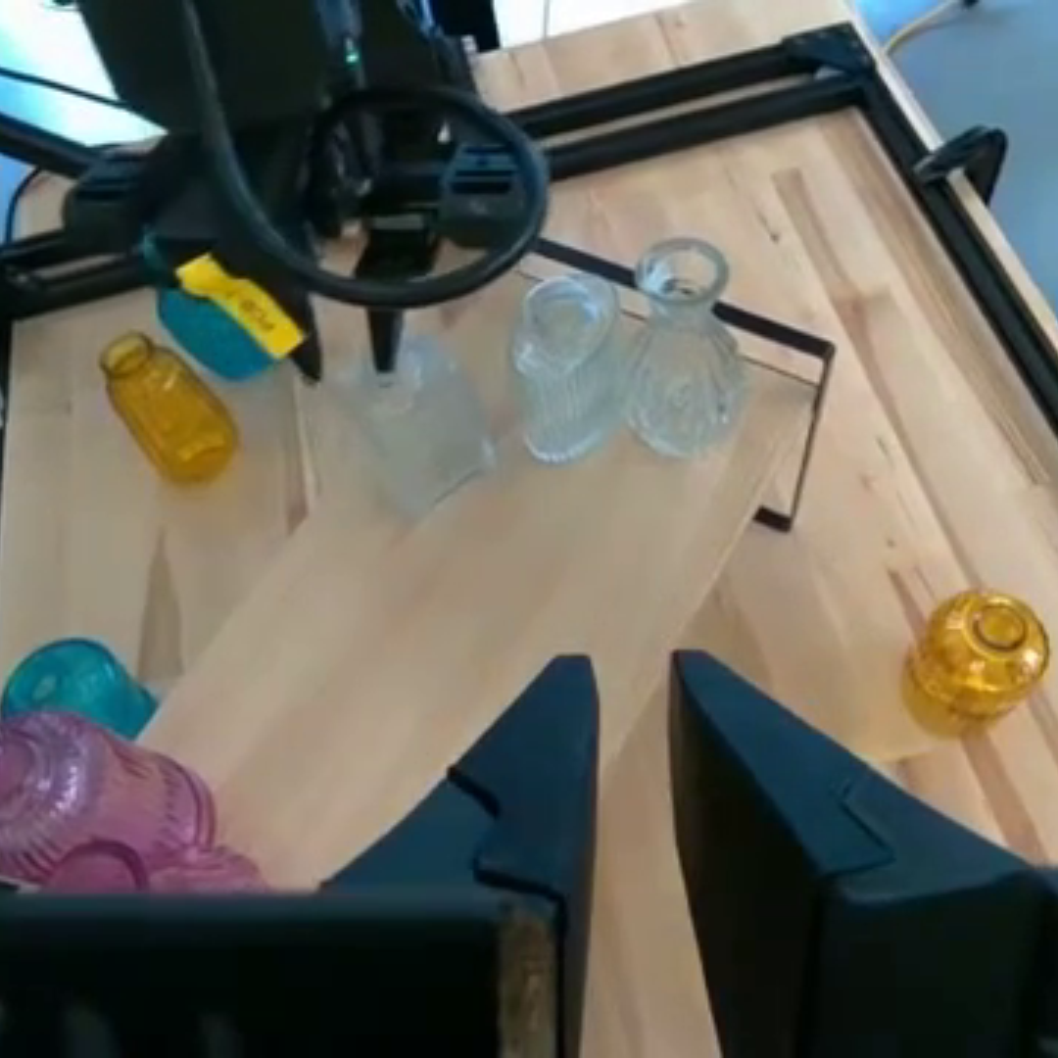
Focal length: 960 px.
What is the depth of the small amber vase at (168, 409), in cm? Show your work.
Actual span: about 11.6 cm
Edges: (114, 341), (219, 472)
Apparent span = sqrt((219 - 114)^2 + (472 - 341)^2) = 168 px
Depth = focal length * actual span / apparent span = 960 * 11.6 / 168 = 66.3 cm
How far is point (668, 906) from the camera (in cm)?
51.4
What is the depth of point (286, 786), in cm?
42.2
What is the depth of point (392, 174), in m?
0.351
